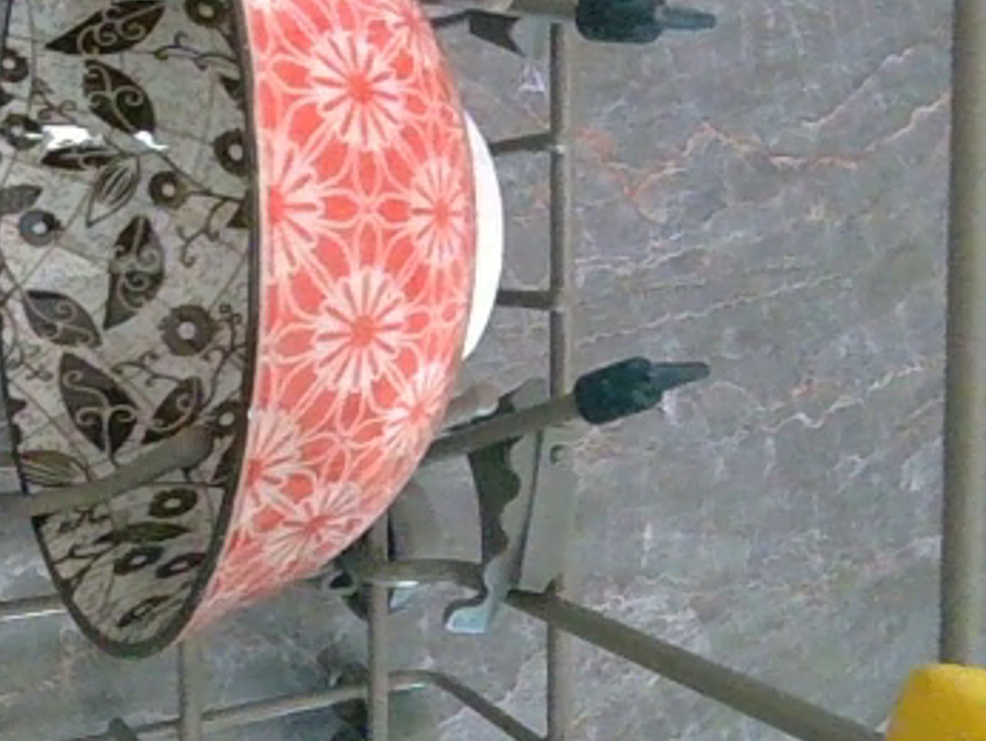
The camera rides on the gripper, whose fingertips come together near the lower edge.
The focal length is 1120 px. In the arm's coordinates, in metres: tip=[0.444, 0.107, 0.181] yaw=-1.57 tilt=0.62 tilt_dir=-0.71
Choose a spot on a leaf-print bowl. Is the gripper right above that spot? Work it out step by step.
Leaf-print bowl: at (294, 226)
Where the gripper would land: (178, 599)
Error right in the image ~ 0.004 m
Error up in the image ~ 0.042 m
Image right, in the arm's axes = (cos(yaw), sin(yaw)) = (cos(-1.57), sin(-1.57)) = (0.001, -1.000)
Image up, in the arm's axes = (-sin(yaw), cos(yaw)) = (1.000, 0.001)
Move = error right * image right + error up * image up = 0.004 * (0.001, -1.000) + 0.042 * (1.000, 0.001) = (0.042, -0.004) m
Goal = tip + move = (0.444, 0.107) + (0.042, -0.004) = (0.486, 0.103) m
Length of the move = sqrt(0.042**2 + (-0.004)**2) = 0.042 m
Lined up (within 0.02 m)? 0.042 >= 0.02, so no
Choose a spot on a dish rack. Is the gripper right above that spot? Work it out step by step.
Dish rack: at (522, 579)
Where the gripper would land: (178, 599)
Error right in the image ~ 0.080 m
Error up in the image ~ -0.016 m
Image right, in the arm's axes = (cos(yaw), sin(yaw)) = (cos(-1.57), sin(-1.57)) = (0.001, -1.000)
Image up, in the arm's axes = (-sin(yaw), cos(yaw)) = (1.000, 0.001)
Move = error right * image right + error up * image up = 0.080 * (0.001, -1.000) + (-0.016) * (1.000, 0.001) = (-0.016, -0.080) m
Goal = tip + move = (0.444, 0.107) + (-0.016, -0.080) = (0.428, 0.027) m
Length of the move = sqrt((-0.016)**2 + (-0.080)**2) = 0.082 m
Lined up (within 0.02 m)? 0.082 >= 0.02, so no
